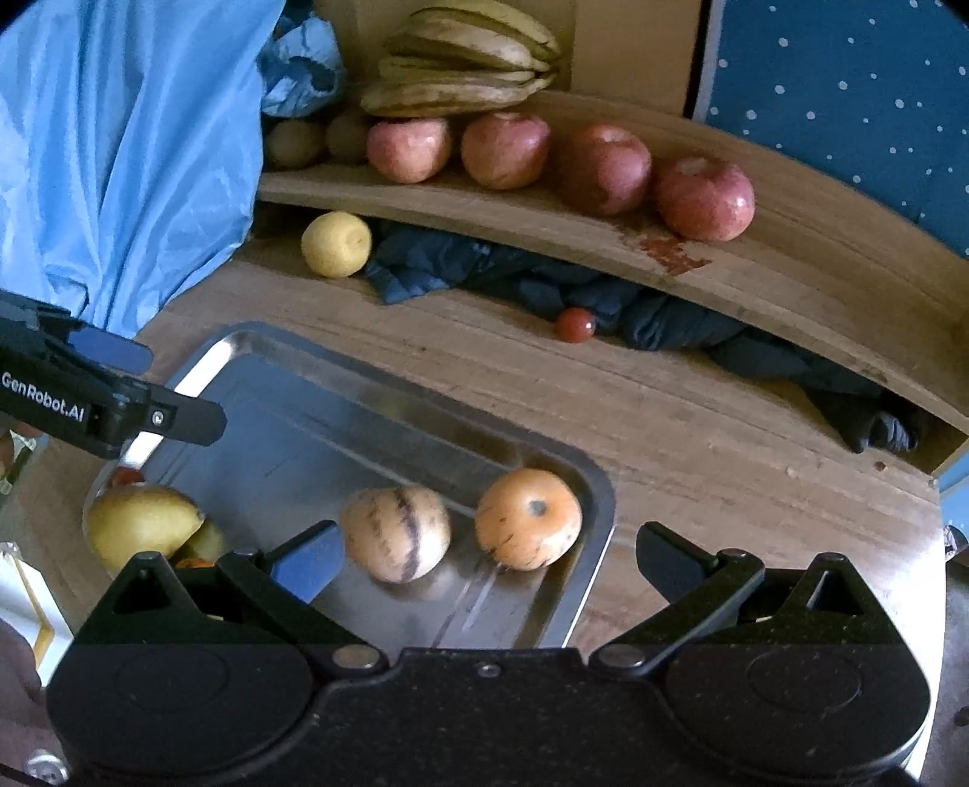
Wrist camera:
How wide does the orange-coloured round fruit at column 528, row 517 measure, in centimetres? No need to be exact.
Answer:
5 centimetres
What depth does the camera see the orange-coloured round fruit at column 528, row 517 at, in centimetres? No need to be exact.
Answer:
20 centimetres
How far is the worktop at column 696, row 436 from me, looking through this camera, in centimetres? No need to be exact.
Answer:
27 centimetres
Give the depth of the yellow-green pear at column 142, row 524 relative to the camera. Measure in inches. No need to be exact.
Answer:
7 inches
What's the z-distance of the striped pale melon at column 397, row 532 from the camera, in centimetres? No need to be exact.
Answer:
19 centimetres
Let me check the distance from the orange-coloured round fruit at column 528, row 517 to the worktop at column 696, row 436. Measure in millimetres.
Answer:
137 millimetres
